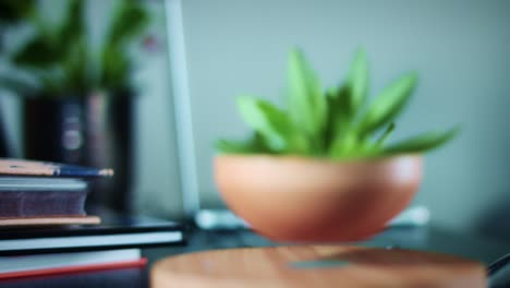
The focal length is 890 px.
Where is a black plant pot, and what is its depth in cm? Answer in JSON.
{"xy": [85, 139], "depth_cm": 108.8}
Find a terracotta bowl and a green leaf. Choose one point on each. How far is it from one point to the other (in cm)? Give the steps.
Terracotta bowl: pixel (317, 194), depth ≈ 54.1 cm
Green leaf: pixel (305, 96), depth ≈ 58.6 cm
Gap in the image plane ≈ 6.2 cm
Depth gap = 58.6 − 54.1 = 4.5 cm
Straight-line distance = √(gap in the image plane² + depth gap²) = √(6.2² + 4.5²) = 7.7 cm
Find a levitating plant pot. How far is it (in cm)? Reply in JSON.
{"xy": [324, 159], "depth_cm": 54.3}
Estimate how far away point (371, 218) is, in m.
0.555
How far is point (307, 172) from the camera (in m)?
0.541
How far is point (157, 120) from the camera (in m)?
1.214
